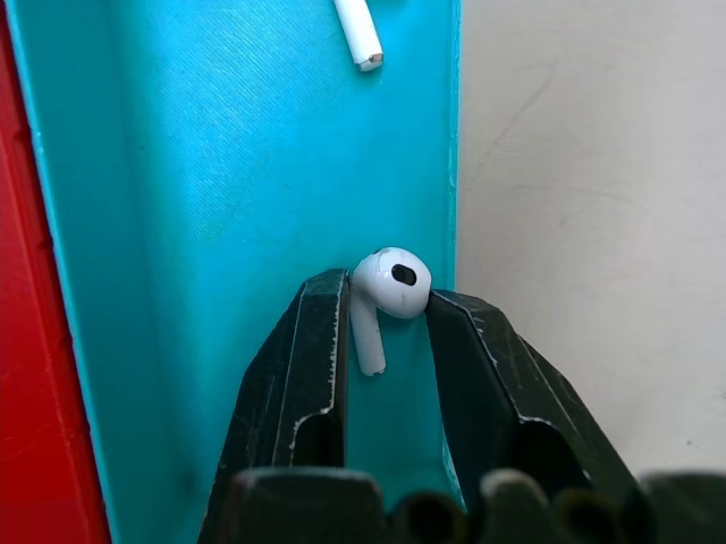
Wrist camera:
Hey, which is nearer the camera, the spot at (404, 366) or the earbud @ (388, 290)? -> earbud @ (388, 290)
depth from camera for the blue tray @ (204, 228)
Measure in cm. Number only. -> 10.0
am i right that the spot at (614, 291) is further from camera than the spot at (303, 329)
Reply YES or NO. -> YES
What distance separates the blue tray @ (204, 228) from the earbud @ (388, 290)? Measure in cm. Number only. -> 4.3
